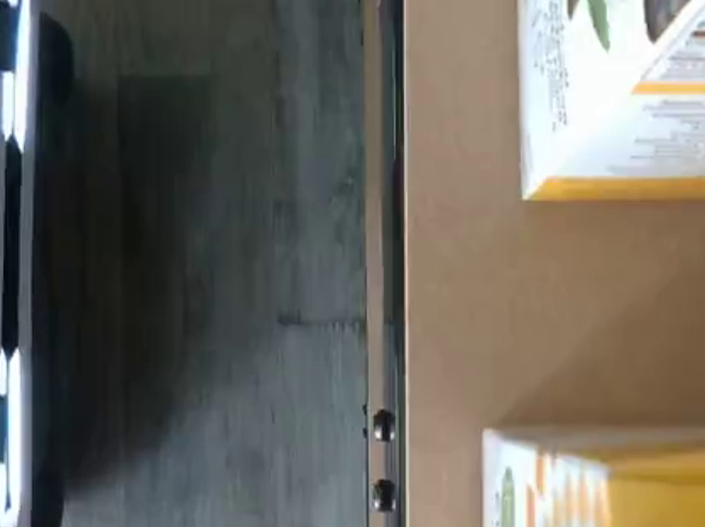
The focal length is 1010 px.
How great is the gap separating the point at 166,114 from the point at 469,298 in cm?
82.8

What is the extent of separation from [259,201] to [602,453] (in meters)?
0.90

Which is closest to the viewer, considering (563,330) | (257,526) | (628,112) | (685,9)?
(685,9)

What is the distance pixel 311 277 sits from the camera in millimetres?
1013

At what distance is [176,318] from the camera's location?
1007 millimetres

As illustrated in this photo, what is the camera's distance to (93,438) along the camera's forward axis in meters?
0.99

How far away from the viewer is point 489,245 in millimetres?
253

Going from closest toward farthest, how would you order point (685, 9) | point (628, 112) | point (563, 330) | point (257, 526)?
1. point (685, 9)
2. point (628, 112)
3. point (563, 330)
4. point (257, 526)

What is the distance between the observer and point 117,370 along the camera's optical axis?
3.281 ft

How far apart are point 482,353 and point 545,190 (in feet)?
0.14

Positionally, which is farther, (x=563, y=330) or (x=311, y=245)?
(x=311, y=245)

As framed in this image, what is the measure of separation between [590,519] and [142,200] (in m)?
0.94

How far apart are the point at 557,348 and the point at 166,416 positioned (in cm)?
78.9

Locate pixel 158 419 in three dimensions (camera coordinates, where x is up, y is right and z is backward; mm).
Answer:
(-151, -187, -993)

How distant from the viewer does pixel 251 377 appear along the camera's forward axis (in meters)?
1.00

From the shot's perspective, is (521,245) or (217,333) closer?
(521,245)

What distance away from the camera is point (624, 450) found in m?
0.14

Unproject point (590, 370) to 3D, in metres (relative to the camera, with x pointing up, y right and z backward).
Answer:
(-0.027, 0.059, -0.248)

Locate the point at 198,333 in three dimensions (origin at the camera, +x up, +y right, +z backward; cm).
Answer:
(-6.9, -15.0, -100.5)

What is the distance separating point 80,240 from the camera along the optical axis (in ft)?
3.34

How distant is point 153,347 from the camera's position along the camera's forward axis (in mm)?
1003

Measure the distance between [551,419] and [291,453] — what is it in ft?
2.50
